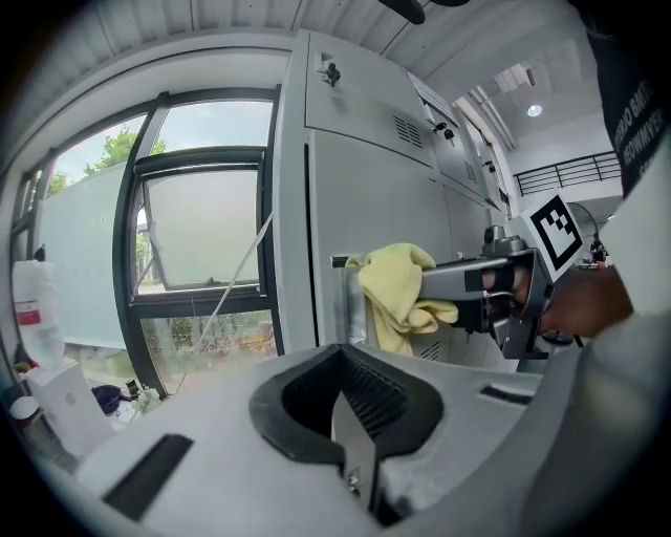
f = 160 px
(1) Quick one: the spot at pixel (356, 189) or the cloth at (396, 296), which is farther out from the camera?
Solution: It's the spot at pixel (356, 189).
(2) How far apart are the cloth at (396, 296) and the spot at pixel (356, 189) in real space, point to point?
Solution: Best guess: 13.8cm.
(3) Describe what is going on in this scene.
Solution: A hand-held gripper with a black-and-white square marker is holding a soft yellow item against a tall grey metal cabinet. Dark-framed windows to the left show greenery outside, and part of the camera's own gripper fills the foreground.
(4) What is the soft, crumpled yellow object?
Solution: A cloth
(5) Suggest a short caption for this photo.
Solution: Wiping a metal cabinet with a hand-held gripper
